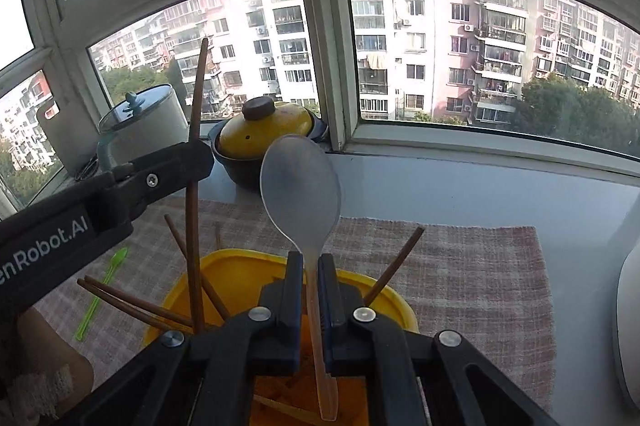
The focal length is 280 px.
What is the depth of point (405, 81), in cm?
42.1
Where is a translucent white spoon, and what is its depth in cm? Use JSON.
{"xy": [302, 188], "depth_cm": 12.0}
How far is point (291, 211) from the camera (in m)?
0.12
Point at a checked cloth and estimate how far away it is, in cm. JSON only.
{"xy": [461, 260], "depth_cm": 28.0}
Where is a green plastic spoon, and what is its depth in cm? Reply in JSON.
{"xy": [118, 260], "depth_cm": 35.6}
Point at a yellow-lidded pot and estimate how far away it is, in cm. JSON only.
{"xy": [267, 134], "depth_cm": 37.6}
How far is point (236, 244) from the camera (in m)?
0.35
